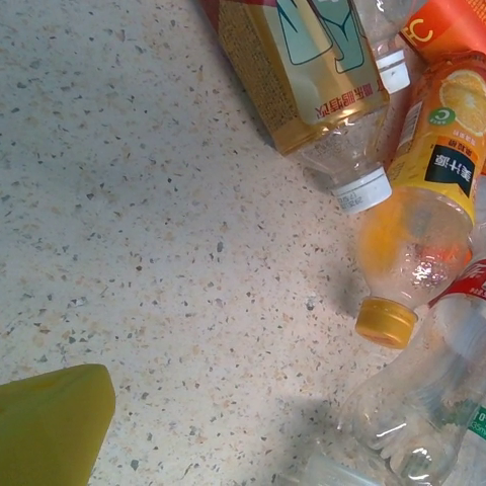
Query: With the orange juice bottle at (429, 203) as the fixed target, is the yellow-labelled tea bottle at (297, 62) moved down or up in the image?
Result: Down
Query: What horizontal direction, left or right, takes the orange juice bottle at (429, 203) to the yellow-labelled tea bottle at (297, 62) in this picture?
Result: Left
